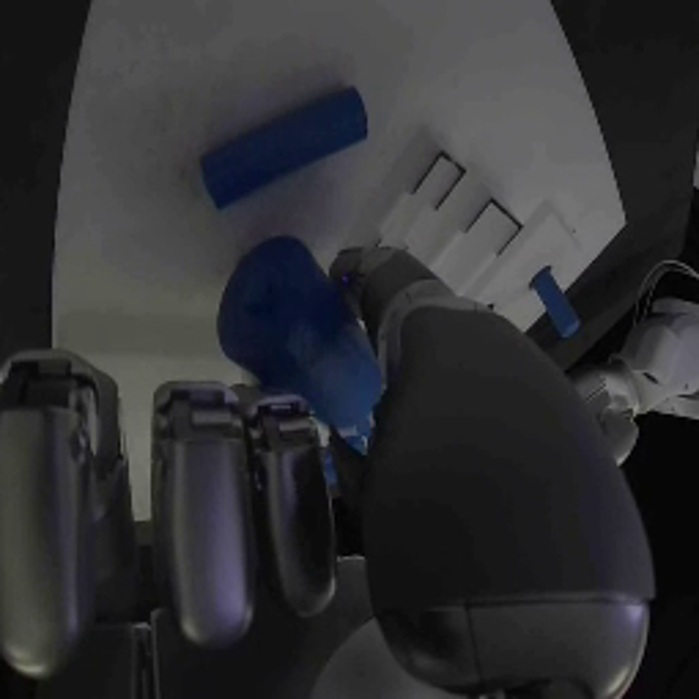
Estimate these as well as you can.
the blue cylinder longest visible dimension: 5.2 cm
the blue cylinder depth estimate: 10.2 cm
